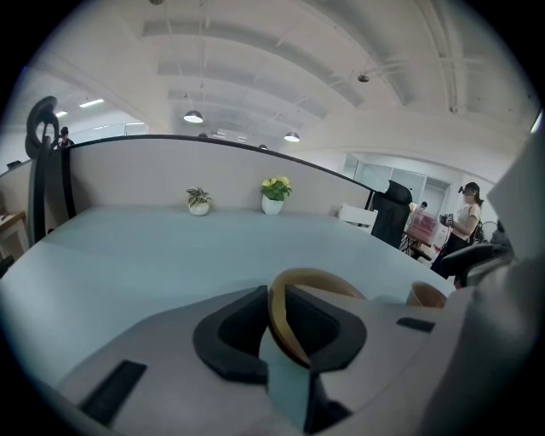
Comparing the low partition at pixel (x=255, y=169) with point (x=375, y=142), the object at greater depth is point (x=375, y=142).
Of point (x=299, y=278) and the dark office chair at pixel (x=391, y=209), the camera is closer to point (x=299, y=278).
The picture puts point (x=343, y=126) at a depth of 3.21 m.
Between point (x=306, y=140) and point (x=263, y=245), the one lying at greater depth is point (x=306, y=140).
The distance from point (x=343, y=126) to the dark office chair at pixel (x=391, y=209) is 3.80 m.
